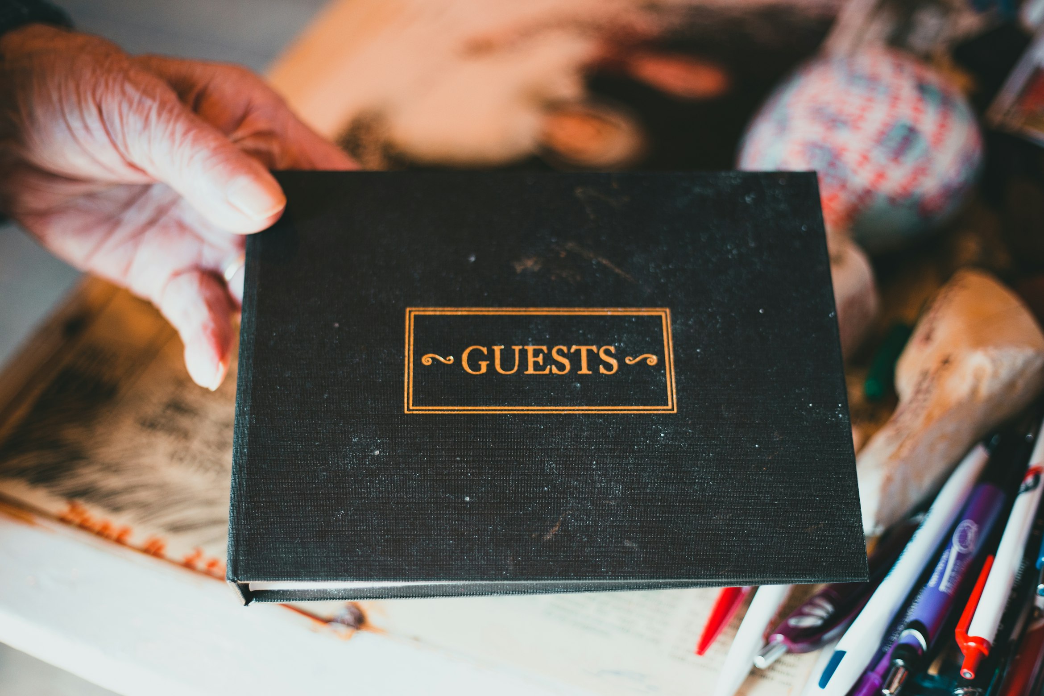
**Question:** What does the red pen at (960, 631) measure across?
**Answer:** 0.5 inches

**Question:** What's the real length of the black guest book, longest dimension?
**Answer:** I'd put the black guest book at 8.5 inches.

